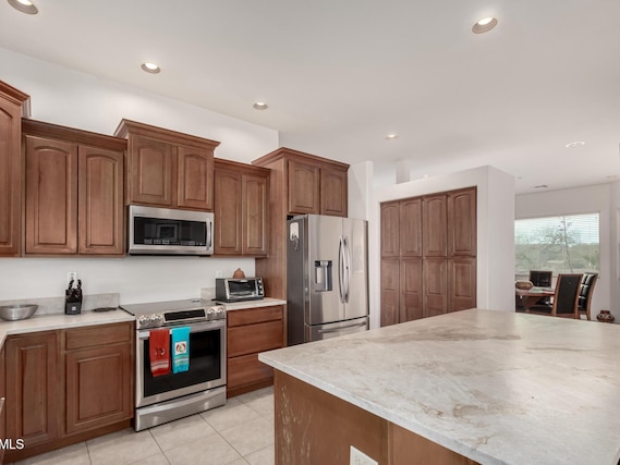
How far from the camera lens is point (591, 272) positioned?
24.5 ft

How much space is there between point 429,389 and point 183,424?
2.33 meters

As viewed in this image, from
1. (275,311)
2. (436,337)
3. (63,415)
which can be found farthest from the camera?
(275,311)

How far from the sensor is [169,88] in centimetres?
315

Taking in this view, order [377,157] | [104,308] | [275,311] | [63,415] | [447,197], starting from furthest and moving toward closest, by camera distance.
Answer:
[377,157], [447,197], [275,311], [104,308], [63,415]

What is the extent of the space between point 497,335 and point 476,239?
276 centimetres

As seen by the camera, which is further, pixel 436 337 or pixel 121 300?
pixel 121 300

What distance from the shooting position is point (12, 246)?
2.12m

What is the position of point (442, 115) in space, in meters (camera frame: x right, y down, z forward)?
(1.49, -1.31, 3.86)

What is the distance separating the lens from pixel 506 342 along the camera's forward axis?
1.62 metres

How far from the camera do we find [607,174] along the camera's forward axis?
262 inches

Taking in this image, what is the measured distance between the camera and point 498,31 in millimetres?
2387

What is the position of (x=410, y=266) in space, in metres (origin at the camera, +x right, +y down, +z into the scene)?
(1.47, 0.50, 5.03)

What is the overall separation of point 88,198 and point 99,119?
2.72 feet

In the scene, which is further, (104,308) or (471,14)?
(104,308)

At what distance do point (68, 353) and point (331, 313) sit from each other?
2.27 meters

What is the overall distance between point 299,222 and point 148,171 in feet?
4.83

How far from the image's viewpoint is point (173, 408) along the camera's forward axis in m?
2.64

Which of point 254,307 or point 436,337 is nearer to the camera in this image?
point 436,337

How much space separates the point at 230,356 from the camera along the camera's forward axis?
304cm

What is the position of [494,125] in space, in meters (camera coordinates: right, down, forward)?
(2.20, -1.28, 4.15)

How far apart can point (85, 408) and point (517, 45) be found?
13.3 feet

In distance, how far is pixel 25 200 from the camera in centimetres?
234
